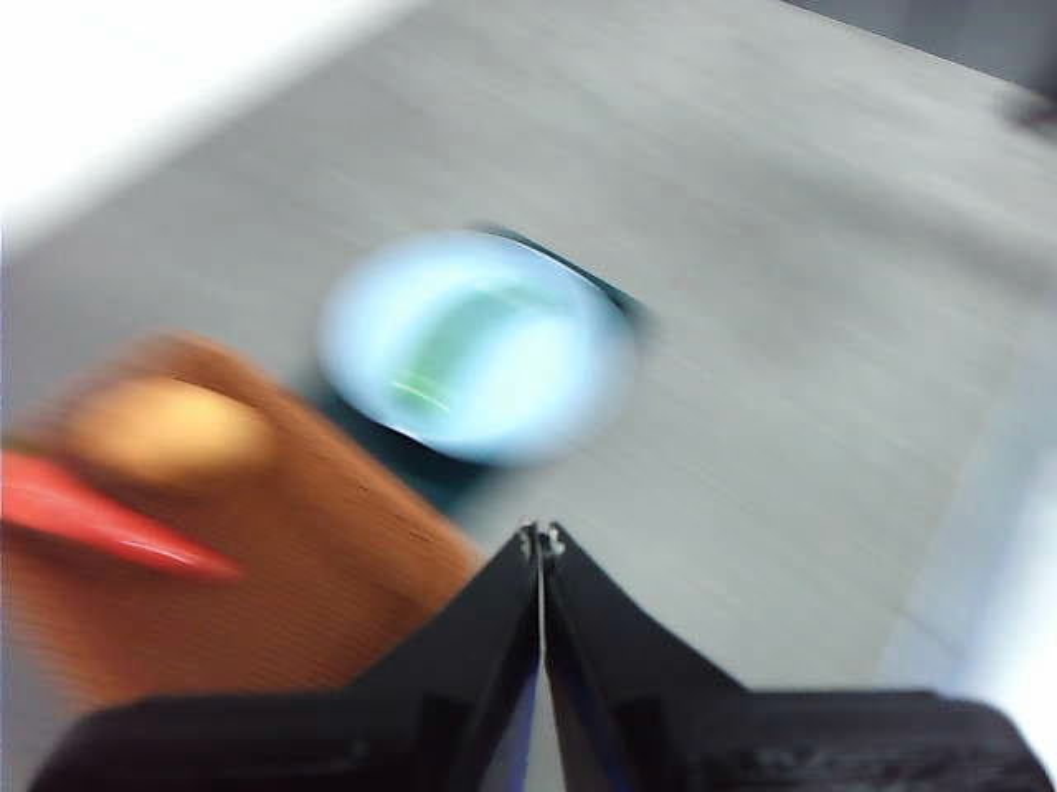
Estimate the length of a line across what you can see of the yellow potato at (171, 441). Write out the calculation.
Physical size: about 6.6 cm
Opposite edges: (171, 380), (171, 484)
Size in pixels = 484 - 380 = 104 px
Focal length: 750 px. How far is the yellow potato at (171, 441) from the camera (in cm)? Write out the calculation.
Distance from the camera = focal length * physical size / size in pixels = 750 * 6.6 / 104 = 47.6 cm
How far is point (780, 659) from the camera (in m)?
0.450
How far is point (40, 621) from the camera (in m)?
0.402
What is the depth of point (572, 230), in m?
0.671
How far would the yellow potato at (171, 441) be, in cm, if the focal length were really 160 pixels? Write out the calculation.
Distance from the camera = focal length * physical size / size in pixels = 160 * 6.6 / 104 = 10.2 cm
